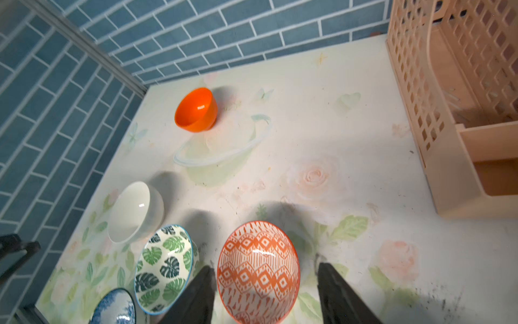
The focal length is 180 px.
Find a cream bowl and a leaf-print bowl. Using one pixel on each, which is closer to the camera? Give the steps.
Cream bowl: pixel (139, 213), depth ≈ 41.7 cm
Leaf-print bowl: pixel (170, 257), depth ≈ 34.9 cm
Depths: 34.9 < 41.7
Closer: leaf-print bowl
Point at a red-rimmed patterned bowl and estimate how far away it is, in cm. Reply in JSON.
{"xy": [258, 263], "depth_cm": 28.6}
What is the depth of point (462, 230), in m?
0.220
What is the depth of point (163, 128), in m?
0.573
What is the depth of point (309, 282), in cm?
25.9
